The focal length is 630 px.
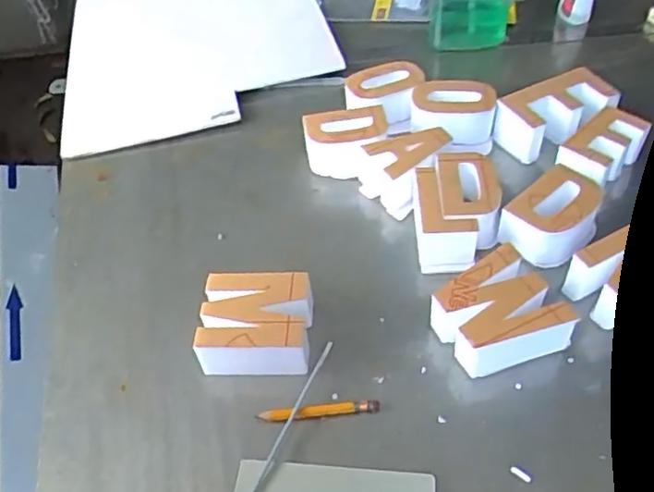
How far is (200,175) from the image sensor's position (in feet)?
2.19

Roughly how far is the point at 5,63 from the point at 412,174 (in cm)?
212.7

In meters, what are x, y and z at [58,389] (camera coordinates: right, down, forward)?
(-0.210, 0.112, 0.493)

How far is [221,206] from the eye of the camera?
0.63 metres

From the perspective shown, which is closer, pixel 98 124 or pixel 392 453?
pixel 392 453

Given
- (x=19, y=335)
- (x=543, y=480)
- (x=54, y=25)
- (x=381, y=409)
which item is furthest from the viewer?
(x=54, y=25)

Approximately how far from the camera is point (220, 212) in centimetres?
62.9

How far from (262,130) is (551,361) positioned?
1.305 feet

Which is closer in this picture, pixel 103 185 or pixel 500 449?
pixel 500 449

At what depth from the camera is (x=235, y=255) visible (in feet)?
1.94

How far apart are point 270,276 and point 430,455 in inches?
7.20

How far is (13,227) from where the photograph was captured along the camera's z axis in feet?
5.79

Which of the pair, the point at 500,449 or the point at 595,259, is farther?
the point at 595,259

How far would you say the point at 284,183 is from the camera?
0.65 meters

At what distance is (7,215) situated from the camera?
1775mm

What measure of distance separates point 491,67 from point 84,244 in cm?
53.3

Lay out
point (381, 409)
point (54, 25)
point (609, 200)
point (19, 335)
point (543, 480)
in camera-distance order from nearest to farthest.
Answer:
point (543, 480)
point (381, 409)
point (609, 200)
point (19, 335)
point (54, 25)

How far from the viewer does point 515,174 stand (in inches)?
25.88

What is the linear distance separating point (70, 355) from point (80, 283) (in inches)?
3.66

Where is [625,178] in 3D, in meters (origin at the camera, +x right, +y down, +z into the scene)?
(0.303, -0.068, 0.640)

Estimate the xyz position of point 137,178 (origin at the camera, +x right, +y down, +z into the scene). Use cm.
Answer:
(-20.1, -7.2, 66.9)

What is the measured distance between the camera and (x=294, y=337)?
1.588 feet

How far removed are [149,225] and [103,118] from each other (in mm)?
1007
